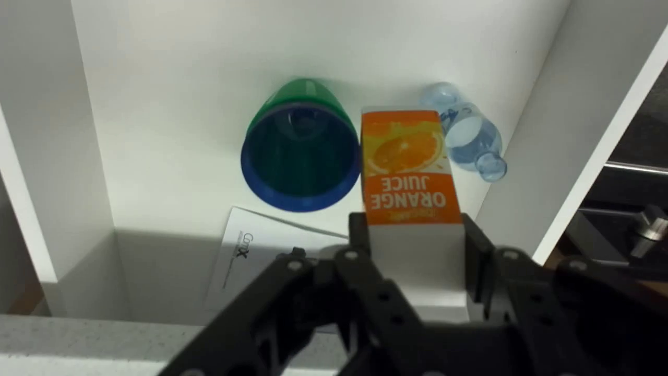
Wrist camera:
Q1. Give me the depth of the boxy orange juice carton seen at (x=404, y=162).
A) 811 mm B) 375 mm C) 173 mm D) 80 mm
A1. C

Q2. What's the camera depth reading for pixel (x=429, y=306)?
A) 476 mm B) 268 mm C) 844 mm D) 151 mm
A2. D

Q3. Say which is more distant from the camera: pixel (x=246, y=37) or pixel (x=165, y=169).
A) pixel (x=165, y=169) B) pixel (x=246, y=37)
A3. A

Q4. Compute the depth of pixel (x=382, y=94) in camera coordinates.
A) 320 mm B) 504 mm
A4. A

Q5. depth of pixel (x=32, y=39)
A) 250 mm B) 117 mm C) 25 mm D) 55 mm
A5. A

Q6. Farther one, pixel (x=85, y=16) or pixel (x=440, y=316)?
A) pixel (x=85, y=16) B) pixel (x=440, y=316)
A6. A

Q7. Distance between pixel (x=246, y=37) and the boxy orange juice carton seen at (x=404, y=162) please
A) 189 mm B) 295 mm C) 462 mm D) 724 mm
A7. A

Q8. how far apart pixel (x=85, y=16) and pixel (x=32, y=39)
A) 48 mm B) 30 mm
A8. A

